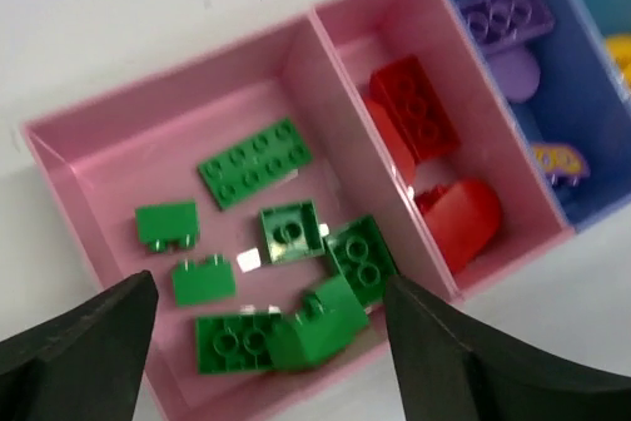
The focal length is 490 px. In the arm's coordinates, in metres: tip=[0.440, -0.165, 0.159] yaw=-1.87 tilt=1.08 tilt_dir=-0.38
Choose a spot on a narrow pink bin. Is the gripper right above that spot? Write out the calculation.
Narrow pink bin: pixel (398, 18)
Where the gripper would land: (239, 305)
Error right in the picture: about 0.092 m
Error up in the picture: about 0.173 m
Picture right, in the arm's axes = (cos(yaw), sin(yaw)) = (cos(-1.87), sin(-1.87)) = (-0.295, -0.956)
Picture up, in the arm's axes = (-sin(yaw), cos(yaw)) = (0.956, -0.295)
Move = error right * picture right + error up * picture up = 0.092 * (-0.295, -0.956) + 0.173 * (0.956, -0.295) = (0.138, -0.139) m
New position = tip + move = (0.440, -0.165) + (0.138, -0.139) = (0.578, -0.304) m
Distance to move = sqrt(0.138^2 + (-0.139)^2) = 0.196 m
Lined up (within 0.02 m)? 0.196 >= 0.02, so no
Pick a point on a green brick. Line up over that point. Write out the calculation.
Green brick: pixel (256, 162)
Where the gripper would land: (239, 305)
Error right in the picture: about 0.007 m
Error up in the picture: about 0.084 m
Picture right, in the arm's axes = (cos(yaw), sin(yaw)) = (cos(-1.87), sin(-1.87)) = (-0.295, -0.956)
Picture up, in the arm's axes = (-sin(yaw), cos(yaw)) = (0.956, -0.295)
Move = error right * picture right + error up * picture up = 0.007 * (-0.295, -0.956) + 0.084 * (0.956, -0.295) = (0.078, -0.031) m
New position = tip + move = (0.440, -0.165) + (0.078, -0.031) = (0.518, -0.196) m
Distance to move = sqrt(0.078^2 + (-0.031)^2) = 0.084 m
Lined up before moving (within 0.02 m)? 0.084 >= 0.02, so no
